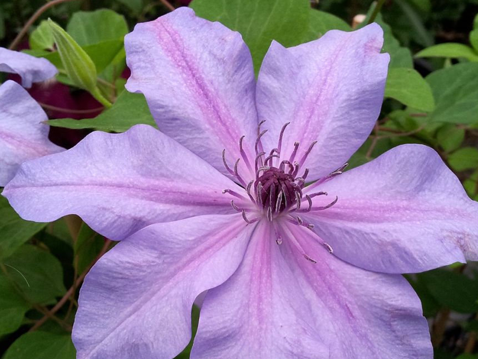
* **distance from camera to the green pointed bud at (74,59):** 29.4 cm
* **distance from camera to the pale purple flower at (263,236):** 26.5 cm
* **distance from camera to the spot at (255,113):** 27.0 cm
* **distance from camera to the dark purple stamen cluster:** 25.7 cm
